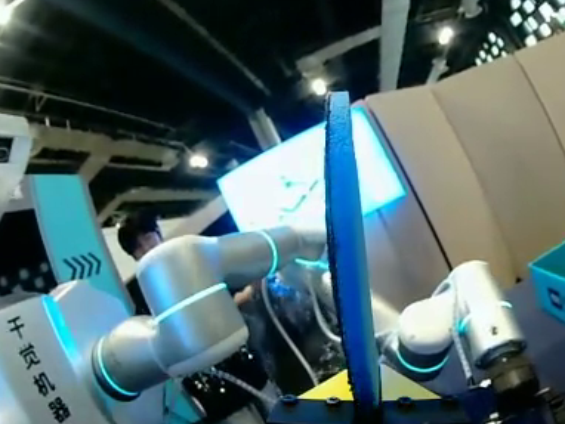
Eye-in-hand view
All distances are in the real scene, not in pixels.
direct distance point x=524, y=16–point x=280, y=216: 4.85 m
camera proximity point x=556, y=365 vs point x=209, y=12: point x=556, y=365
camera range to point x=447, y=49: 4.71 m
